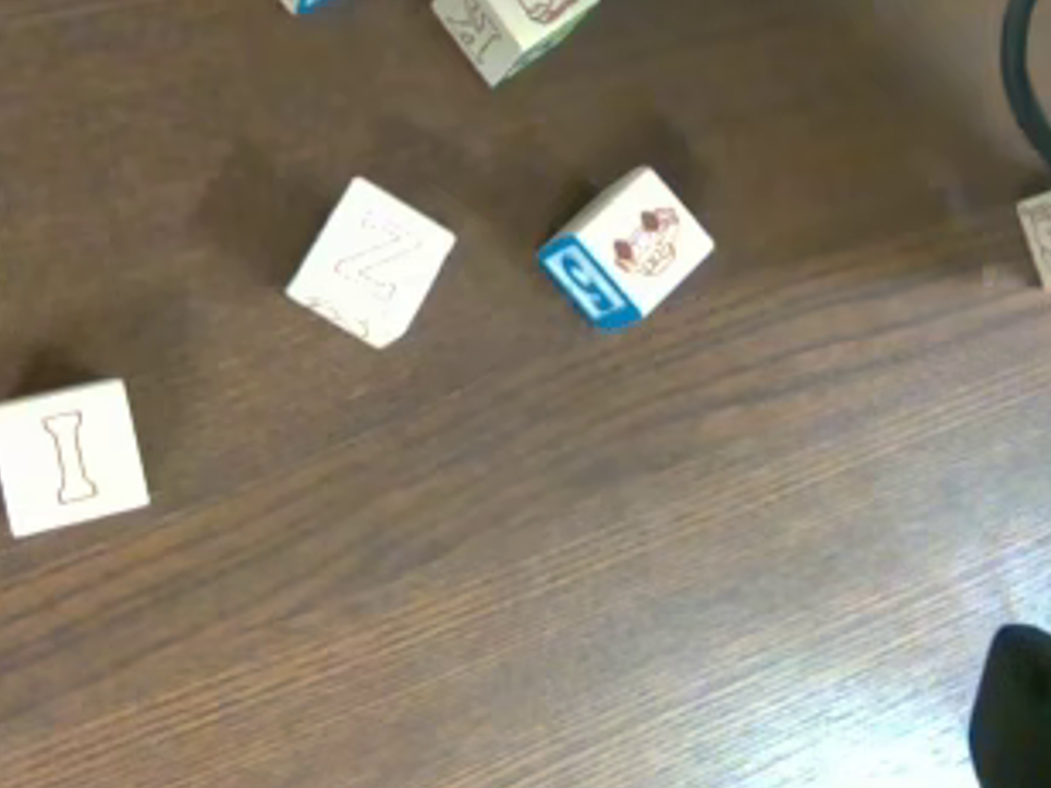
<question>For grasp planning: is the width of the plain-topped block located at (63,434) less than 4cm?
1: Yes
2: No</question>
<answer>1</answer>
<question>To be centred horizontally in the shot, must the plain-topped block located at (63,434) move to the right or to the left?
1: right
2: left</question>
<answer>1</answer>
